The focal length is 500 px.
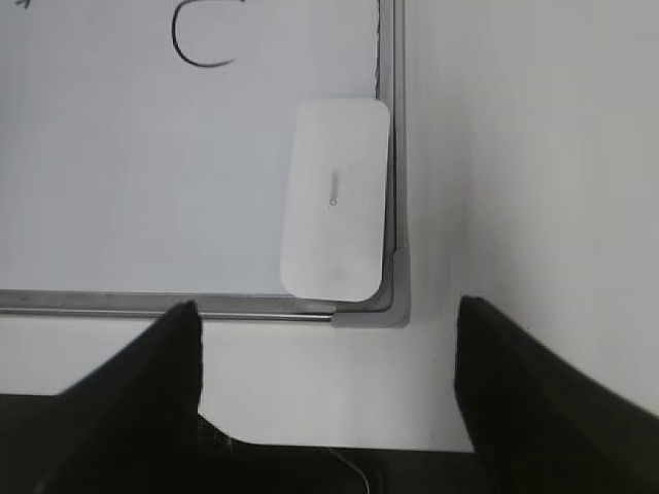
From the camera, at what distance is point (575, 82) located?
34.1 centimetres

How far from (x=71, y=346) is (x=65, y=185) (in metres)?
0.113

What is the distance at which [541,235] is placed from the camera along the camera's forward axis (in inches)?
12.51

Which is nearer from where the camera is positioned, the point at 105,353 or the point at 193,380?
the point at 193,380

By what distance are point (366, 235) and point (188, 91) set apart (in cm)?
17.7

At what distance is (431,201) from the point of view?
1.091 ft

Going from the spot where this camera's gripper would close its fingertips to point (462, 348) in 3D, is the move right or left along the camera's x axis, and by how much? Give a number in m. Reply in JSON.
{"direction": "right", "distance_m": 0.031}

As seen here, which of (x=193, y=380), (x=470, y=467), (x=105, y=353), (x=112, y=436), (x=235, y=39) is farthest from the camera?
(x=235, y=39)

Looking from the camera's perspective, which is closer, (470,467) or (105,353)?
(470,467)

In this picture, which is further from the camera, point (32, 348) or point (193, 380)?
point (32, 348)

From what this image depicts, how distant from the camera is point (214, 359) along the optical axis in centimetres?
32.4

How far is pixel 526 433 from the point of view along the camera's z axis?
86 millimetres

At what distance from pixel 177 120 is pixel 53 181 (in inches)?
3.92

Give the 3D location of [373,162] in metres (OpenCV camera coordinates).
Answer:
(0.026, -0.041, 0.315)

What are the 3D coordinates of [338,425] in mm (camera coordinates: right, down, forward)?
(4, 119, 306)

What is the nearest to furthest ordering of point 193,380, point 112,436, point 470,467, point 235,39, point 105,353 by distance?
1. point 112,436
2. point 193,380
3. point 470,467
4. point 105,353
5. point 235,39

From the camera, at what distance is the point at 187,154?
35.9cm

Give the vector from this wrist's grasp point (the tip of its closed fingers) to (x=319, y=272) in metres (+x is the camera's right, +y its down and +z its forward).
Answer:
(-0.006, 0.001, 0.182)

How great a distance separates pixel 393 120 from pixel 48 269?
25.7 cm

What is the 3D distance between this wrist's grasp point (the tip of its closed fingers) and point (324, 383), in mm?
204

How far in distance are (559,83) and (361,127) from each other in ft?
0.455

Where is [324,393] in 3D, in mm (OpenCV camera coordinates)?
(-4, 102, 311)

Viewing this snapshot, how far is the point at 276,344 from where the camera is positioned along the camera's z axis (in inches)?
12.67

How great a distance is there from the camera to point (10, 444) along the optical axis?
0.065 metres

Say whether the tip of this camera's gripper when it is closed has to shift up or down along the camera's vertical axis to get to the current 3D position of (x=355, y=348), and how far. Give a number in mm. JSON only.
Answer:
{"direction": "down", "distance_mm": 50}

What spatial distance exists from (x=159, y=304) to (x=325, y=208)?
0.127 meters

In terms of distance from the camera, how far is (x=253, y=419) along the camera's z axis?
0.313 meters
